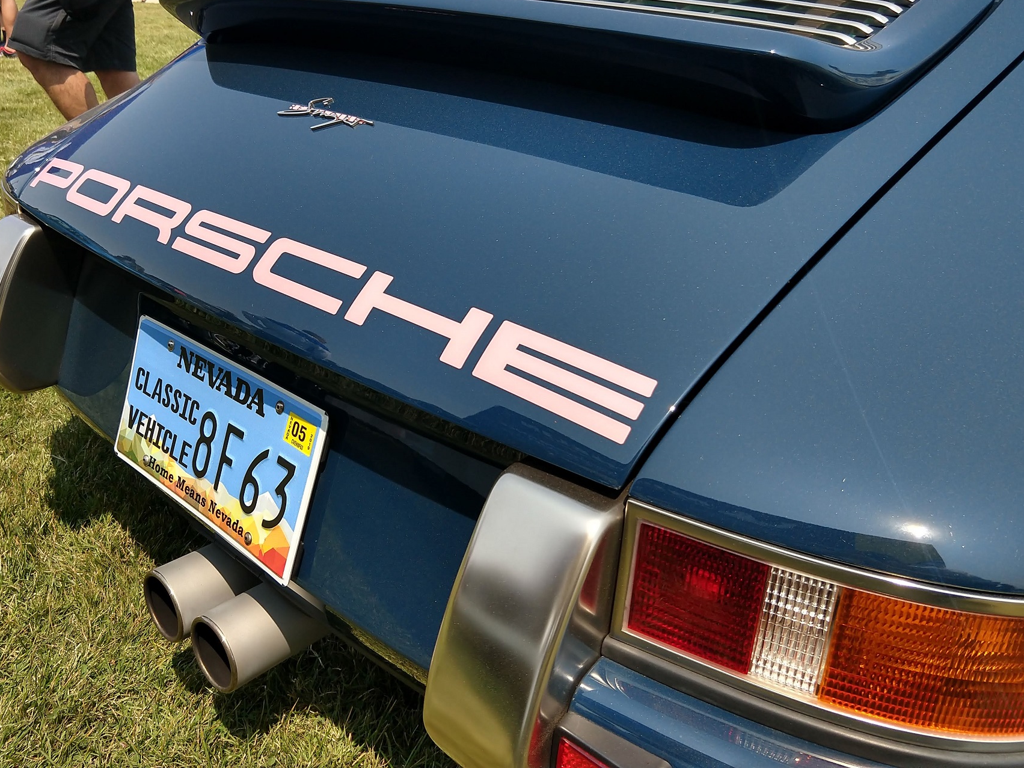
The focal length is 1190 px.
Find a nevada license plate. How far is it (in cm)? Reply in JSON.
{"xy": [221, 444], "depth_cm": 128.4}
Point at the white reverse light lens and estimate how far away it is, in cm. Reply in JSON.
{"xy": [792, 631], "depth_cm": 90.8}
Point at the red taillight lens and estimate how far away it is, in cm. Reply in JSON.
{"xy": [696, 597], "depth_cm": 93.7}
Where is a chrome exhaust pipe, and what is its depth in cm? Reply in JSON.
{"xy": [250, 635], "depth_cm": 122.2}
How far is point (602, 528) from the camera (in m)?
0.925
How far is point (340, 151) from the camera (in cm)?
123.3
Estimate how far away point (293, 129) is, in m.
1.293
